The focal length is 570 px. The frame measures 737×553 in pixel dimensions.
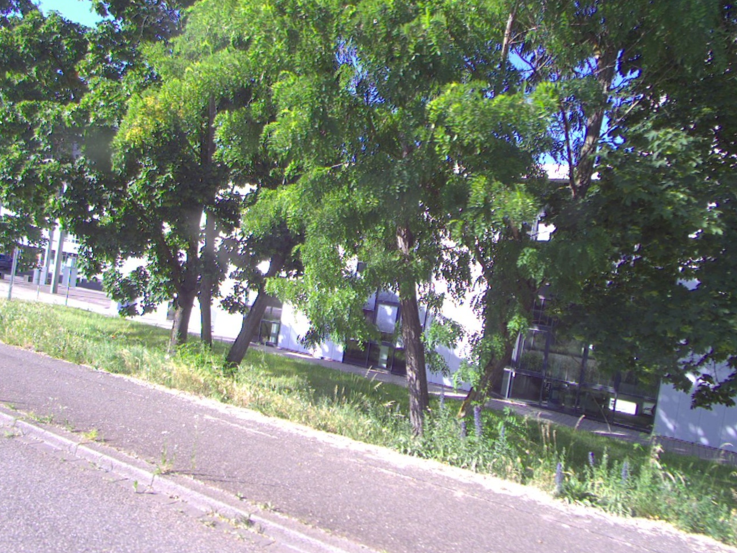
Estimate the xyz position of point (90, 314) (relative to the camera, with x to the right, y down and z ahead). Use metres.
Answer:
(-13.71, 1.83, 27.35)

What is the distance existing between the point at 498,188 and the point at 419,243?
199 inches

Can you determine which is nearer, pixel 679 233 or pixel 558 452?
pixel 679 233

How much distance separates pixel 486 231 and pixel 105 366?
6865 millimetres

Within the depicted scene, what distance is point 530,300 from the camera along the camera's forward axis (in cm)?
726

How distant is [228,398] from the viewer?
25.8 feet

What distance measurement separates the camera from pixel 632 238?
5553 mm

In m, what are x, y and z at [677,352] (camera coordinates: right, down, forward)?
(3.35, 0.81, 6.26)

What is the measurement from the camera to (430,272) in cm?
799

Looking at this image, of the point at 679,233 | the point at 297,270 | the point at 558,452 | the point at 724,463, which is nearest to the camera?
the point at 679,233

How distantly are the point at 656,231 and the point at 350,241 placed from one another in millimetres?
3113

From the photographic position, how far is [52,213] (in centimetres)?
998

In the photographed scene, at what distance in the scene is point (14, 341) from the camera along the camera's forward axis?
10.3 meters

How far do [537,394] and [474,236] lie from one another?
67.5 ft

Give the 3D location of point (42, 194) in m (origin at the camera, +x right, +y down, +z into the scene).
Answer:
(-6.48, -1.57, 11.15)

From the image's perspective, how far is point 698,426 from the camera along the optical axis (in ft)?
58.3

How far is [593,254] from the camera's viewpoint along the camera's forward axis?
5813 mm

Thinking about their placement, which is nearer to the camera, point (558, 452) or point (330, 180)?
point (330, 180)

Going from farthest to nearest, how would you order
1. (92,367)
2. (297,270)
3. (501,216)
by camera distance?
(297,270) → (92,367) → (501,216)

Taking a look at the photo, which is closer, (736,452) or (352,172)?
(352,172)

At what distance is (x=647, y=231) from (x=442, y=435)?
8.66 metres

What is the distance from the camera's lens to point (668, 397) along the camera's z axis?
18.3 metres

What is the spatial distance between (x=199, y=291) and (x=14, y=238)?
1189cm
